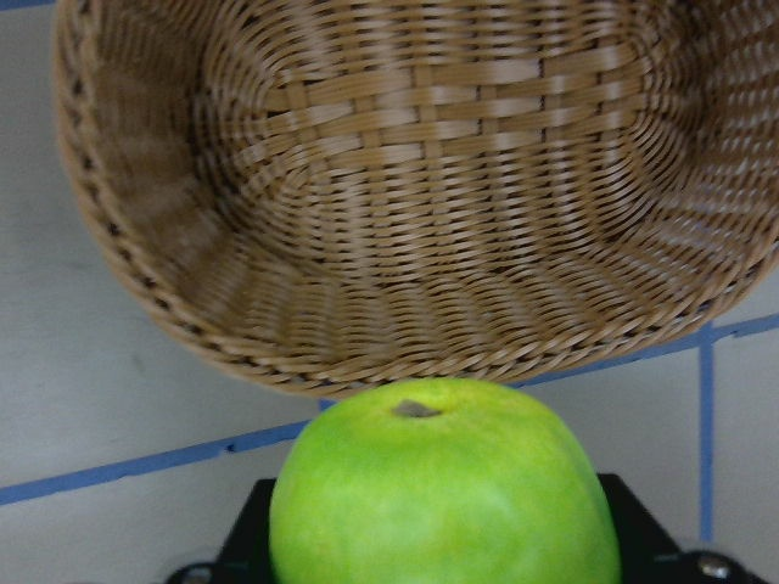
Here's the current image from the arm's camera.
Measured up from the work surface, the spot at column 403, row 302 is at 25 millimetres.
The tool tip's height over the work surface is 161 millimetres.
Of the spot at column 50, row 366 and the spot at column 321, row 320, the spot at column 321, row 320 is higher.
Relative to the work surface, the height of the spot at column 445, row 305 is 27 millimetres.
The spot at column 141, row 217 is 61 millimetres above the work surface.
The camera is 299 millimetres above the work surface.
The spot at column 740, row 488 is 0 millimetres above the work surface.
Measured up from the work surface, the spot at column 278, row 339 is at 63 millimetres.
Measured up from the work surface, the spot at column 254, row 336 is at 66 millimetres.
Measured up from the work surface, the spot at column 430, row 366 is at 69 millimetres.
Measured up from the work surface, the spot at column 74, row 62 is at 65 millimetres.
